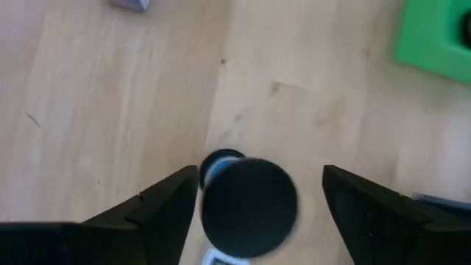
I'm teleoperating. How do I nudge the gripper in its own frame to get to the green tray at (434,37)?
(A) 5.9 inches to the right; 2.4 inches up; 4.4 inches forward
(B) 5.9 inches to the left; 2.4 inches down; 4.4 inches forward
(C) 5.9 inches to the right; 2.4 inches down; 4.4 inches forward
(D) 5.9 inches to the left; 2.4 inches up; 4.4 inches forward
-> (A)
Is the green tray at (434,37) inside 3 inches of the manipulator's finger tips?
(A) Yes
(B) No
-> (B)
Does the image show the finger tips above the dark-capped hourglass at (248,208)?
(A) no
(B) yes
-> (B)
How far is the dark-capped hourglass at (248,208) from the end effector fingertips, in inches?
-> 0.6 inches
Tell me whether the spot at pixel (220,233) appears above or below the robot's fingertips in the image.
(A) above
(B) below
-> (B)
